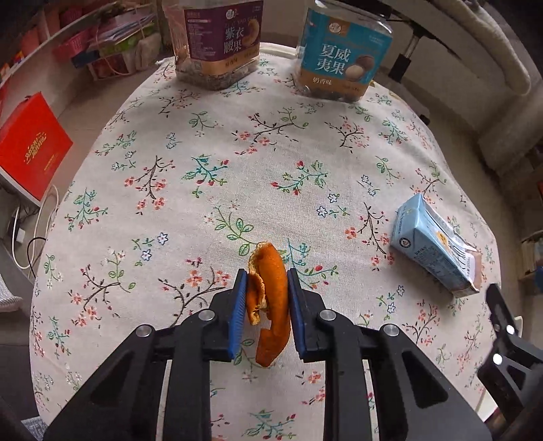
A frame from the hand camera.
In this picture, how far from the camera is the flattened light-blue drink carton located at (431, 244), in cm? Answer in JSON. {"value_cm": 13.0}
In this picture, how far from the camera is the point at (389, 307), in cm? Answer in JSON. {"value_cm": 14.2}
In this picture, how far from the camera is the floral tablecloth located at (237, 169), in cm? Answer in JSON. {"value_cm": 17.1}
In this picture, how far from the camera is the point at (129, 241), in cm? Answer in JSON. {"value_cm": 13.9}
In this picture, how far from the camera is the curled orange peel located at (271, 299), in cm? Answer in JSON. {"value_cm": 10.0}
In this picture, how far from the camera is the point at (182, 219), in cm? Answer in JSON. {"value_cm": 15.1}
